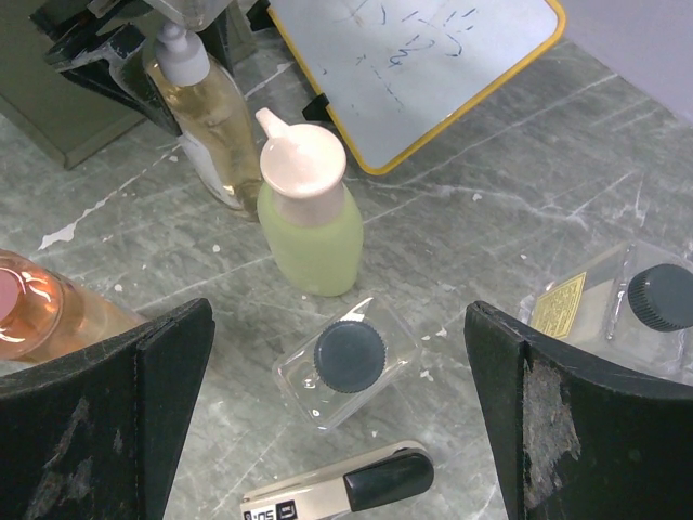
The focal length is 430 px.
1. Tell me whether the green bottle at <309, 216> is left or right of the end effector.
left
2. Tell me whether the yellow label at <557, 308> is left or right of the end effector.
right
3. Tell me whether the orange bottle at <51, 319> is left or right of the end effector.
left
4. What's the remaining forward stroke to the orange bottle at <51, 319>?
3.4 cm
5. Fingertips to the black cap at <350, 349>, what's the distance?
6.3 cm
